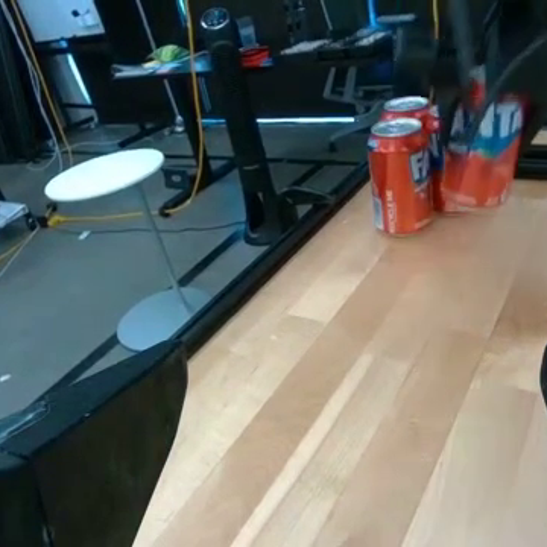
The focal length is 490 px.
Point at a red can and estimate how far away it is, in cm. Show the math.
Location: (398, 135)
Edge pixels: (396, 119), (404, 234)
Size in pixels = √((404 - 396)² + (234 - 119)²) = 115 px
Real size ≈ 12.7 cm
Distance from the camera = focal length × real size / size in pixels = 490 × 12.7 / 115 = 54.1 cm
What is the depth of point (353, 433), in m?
0.357
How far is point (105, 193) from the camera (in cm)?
163.6
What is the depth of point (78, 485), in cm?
6.8
